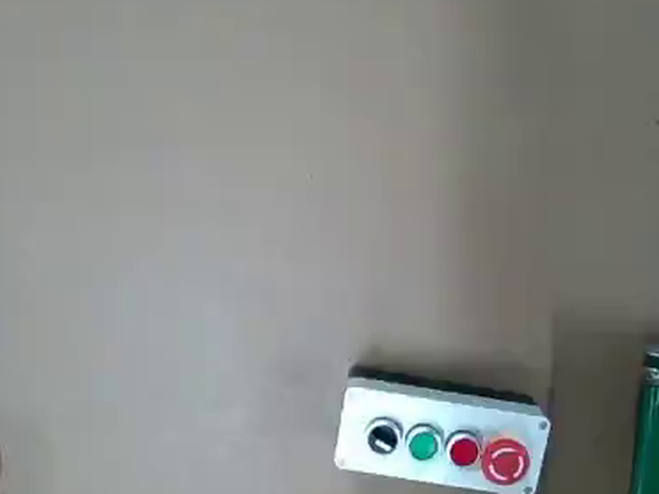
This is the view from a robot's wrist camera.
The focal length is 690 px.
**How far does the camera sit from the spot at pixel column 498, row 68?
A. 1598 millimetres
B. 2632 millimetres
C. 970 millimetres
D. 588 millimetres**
D. 588 millimetres

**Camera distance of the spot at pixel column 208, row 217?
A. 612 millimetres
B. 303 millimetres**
A. 612 millimetres

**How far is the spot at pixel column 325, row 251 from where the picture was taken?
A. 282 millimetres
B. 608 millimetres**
B. 608 millimetres

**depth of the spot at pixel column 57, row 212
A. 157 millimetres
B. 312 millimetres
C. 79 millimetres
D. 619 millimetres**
D. 619 millimetres

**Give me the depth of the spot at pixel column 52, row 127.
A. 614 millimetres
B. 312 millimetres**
A. 614 millimetres

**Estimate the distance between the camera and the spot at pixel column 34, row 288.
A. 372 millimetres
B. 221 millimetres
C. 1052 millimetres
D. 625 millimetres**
D. 625 millimetres

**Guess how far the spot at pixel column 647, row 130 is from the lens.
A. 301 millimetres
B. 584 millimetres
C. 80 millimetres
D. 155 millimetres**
B. 584 millimetres

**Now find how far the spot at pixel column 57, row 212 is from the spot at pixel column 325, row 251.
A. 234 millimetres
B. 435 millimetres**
A. 234 millimetres

